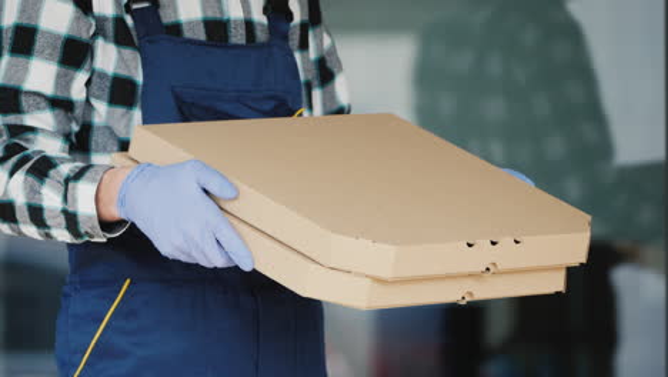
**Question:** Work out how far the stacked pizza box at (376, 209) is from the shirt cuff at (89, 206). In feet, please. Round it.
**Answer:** approximately 1 ft

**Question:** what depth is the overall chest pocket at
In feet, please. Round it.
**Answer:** approximately 6 ft

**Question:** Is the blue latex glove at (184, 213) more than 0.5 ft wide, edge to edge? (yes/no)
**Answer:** no

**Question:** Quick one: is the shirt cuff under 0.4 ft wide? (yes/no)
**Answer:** yes

